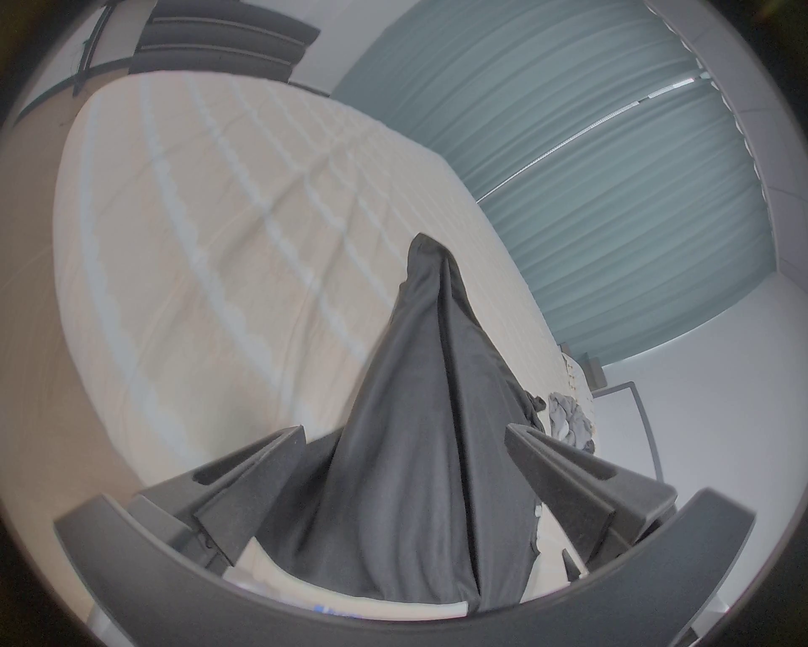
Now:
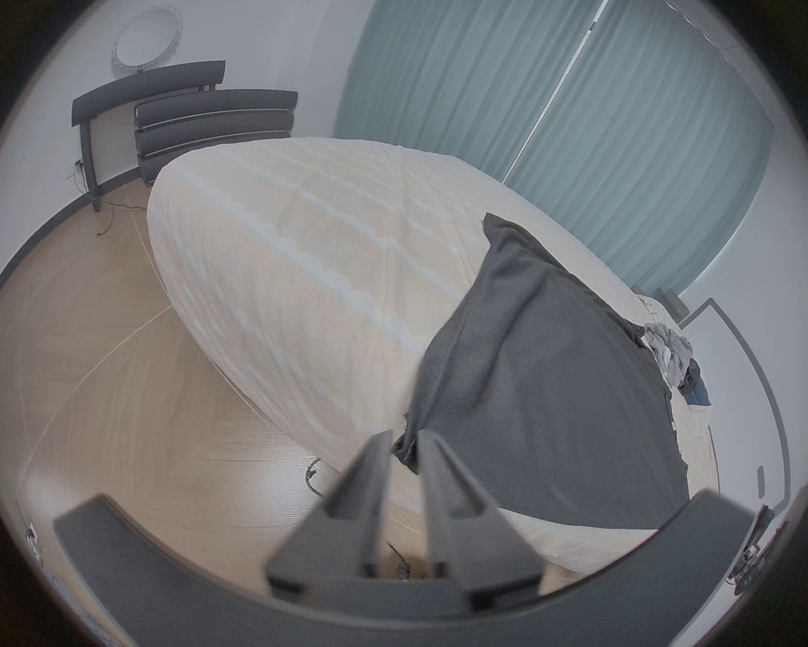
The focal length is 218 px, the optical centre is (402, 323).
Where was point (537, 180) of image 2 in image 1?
[512, 212]
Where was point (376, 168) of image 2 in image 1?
[301, 137]
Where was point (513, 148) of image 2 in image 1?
[503, 173]
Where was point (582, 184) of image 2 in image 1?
[553, 233]
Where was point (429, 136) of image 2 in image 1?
[428, 127]
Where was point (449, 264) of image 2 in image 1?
[274, 304]
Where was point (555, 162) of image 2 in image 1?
[537, 202]
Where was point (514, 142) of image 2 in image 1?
[506, 167]
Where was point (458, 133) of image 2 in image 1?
[457, 135]
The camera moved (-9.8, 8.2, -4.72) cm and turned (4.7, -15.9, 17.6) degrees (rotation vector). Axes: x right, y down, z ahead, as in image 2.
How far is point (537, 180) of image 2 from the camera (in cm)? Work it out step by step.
Match in image 1: (512, 212)
Lens distortion: too large to triangulate
Depth ≈ 118.4 cm
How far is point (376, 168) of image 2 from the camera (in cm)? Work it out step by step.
Match in image 1: (301, 137)
Lens distortion: too large to triangulate
Depth ≈ 34.8 cm
